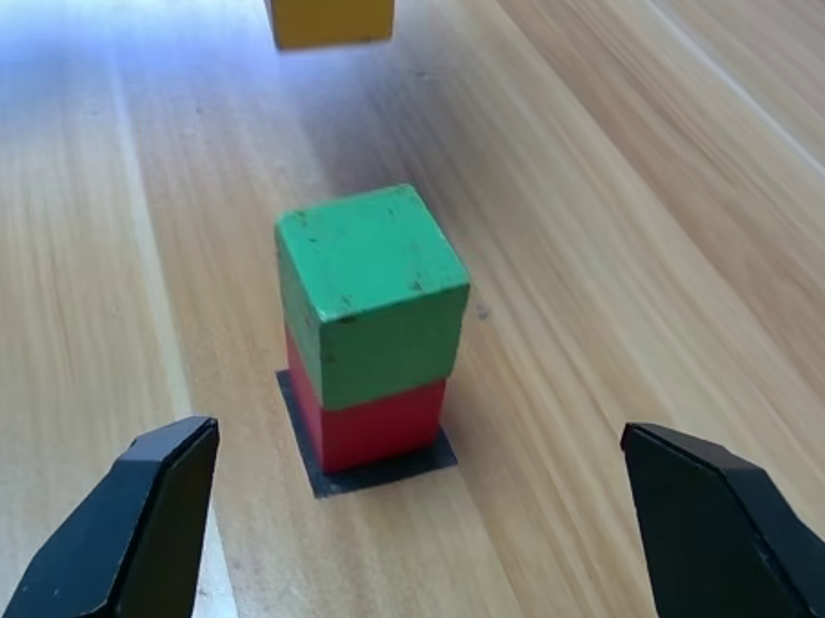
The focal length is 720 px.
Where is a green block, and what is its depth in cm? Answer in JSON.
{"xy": [373, 275], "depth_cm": 17.8}
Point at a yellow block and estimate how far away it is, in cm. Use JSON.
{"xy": [317, 9], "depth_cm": 21.7}
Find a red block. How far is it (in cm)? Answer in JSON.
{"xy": [397, 424], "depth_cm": 22.4}
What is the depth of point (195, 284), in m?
0.28
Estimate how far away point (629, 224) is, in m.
0.31
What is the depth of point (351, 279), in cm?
17.7
